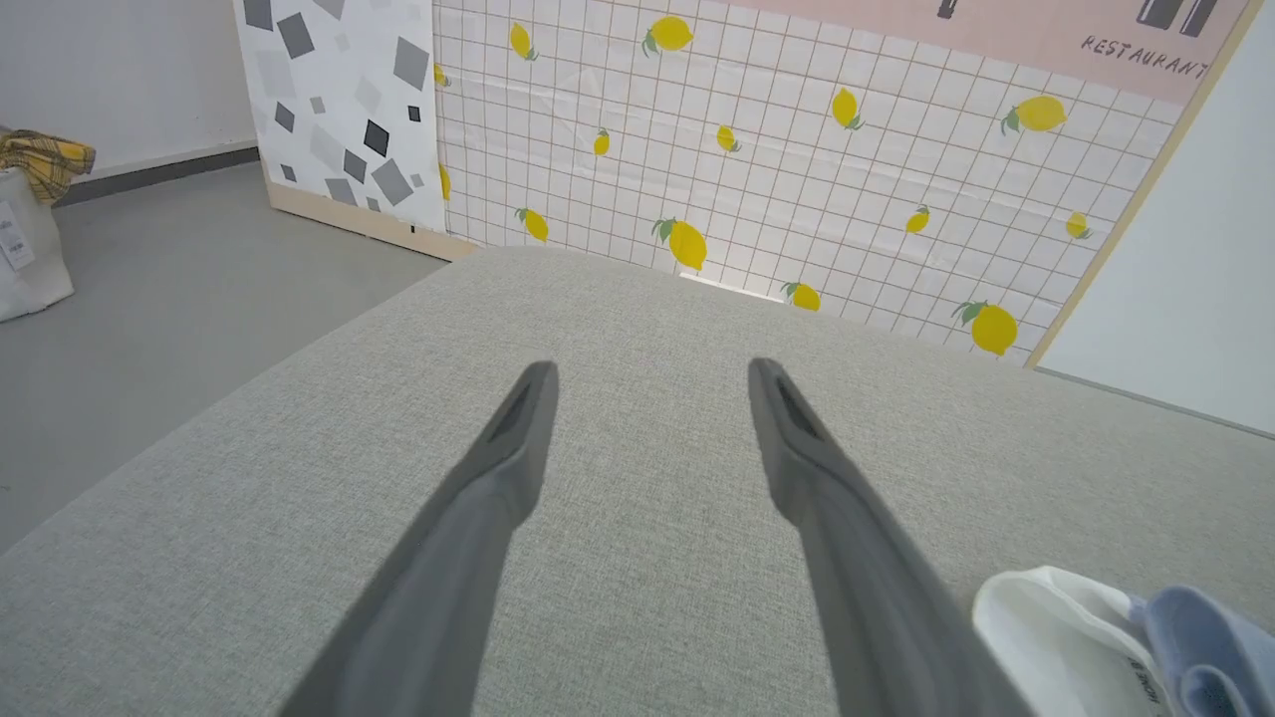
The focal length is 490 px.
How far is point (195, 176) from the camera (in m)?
1.526
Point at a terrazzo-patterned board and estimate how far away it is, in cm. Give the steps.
Location: (852, 165)
Endpoints: (450, 182), (1141, 182)
Apparent size = 1141 - 450 = 691 px
Actual size ~ 126.9 cm
Distance = focal length * actual size / apparent size = 490 * 126.9 / 691 = 90.0 cm
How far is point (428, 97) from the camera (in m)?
1.010
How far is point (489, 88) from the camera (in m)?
0.963
